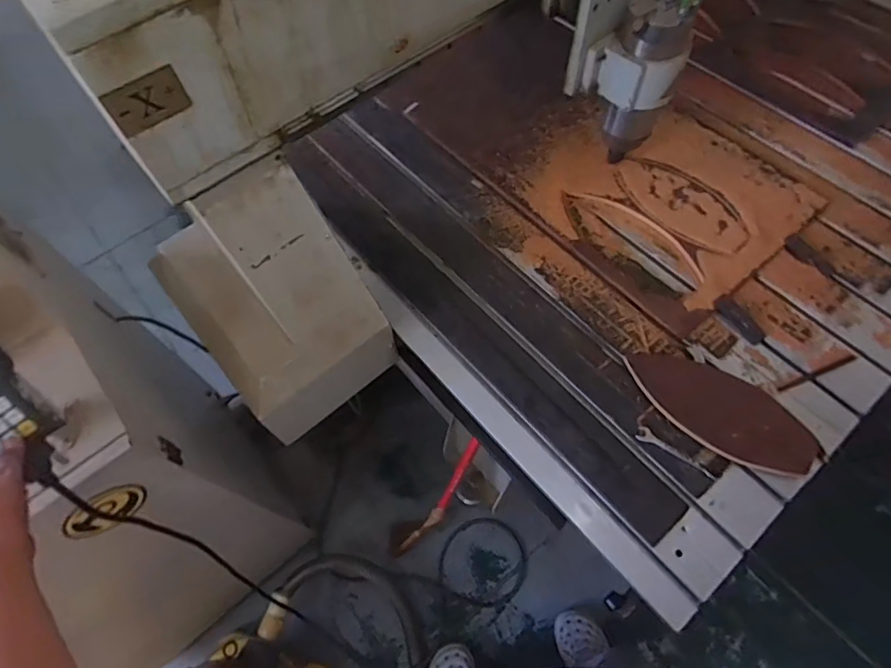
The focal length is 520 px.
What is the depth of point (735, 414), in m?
0.801
